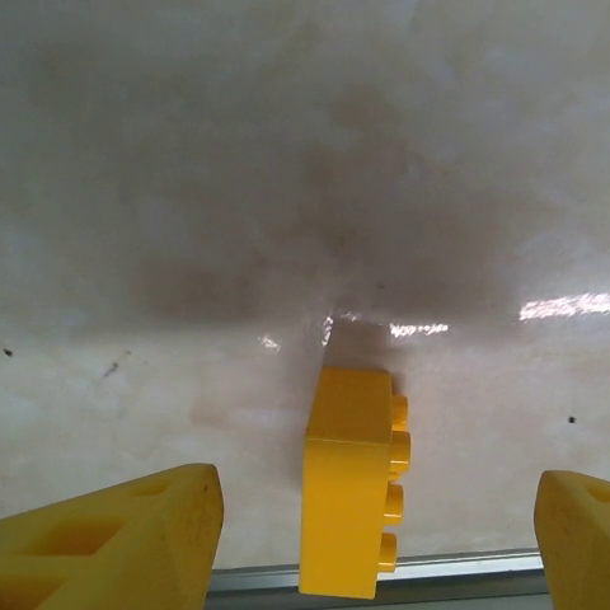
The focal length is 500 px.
A horizontal scan of the image sees the orange-yellow lego @ (350,477) before the metal rail @ (450,568). At which edge, left or right, does the scan finish?
[a] left
[b] right
b
Suppose the orange-yellow lego @ (350,477) gets towed away from the metal rail @ (450,568). Which side of the orange-yellow lego @ (350,477) is at the back, left or right?
[a] left
[b] right
b
